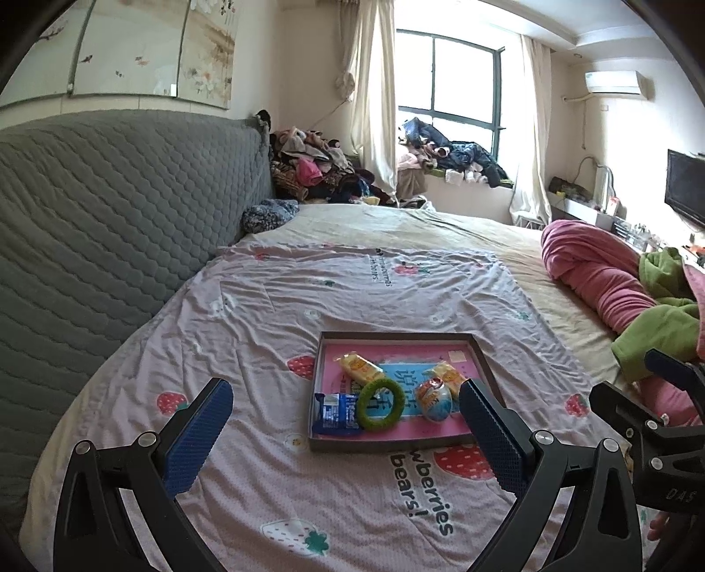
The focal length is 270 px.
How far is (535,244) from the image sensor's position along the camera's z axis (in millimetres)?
1170

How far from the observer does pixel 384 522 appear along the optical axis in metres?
0.24

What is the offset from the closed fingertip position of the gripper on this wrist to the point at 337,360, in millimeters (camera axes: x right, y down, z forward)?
(-20, 69, 349)

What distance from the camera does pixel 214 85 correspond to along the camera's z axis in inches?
40.05

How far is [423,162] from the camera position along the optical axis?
93.38 inches

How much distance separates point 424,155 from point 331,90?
1.14m

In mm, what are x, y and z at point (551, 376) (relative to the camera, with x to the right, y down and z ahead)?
(418, 154, 430)

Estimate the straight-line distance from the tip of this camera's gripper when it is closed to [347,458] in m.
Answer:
0.26

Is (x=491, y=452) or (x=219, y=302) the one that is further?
(x=219, y=302)

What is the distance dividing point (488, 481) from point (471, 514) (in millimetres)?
61

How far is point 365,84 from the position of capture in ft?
6.15

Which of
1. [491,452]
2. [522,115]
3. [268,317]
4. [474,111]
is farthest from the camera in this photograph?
[474,111]

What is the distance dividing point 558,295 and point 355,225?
2.953 ft

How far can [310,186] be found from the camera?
1661mm

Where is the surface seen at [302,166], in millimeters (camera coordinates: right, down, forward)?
(-296, -876, 1587)

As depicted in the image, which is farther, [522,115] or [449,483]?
[522,115]

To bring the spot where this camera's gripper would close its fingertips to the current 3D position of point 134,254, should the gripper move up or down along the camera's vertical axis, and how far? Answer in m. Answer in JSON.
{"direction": "up", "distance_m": 0.154}

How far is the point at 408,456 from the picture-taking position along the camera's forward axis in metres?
0.33

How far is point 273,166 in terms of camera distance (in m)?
1.58

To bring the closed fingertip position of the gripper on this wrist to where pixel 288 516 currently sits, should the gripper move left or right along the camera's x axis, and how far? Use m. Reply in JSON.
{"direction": "left", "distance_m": 0.070}

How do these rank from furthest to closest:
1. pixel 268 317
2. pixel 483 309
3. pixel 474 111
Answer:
pixel 474 111, pixel 483 309, pixel 268 317

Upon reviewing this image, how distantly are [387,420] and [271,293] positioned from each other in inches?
16.70

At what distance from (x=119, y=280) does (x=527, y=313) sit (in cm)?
103.7

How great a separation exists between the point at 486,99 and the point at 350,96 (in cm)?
189.8

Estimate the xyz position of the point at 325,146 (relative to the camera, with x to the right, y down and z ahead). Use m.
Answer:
(-0.171, -1.179, 1.827)

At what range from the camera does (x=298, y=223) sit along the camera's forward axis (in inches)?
48.85

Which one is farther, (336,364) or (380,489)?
(336,364)
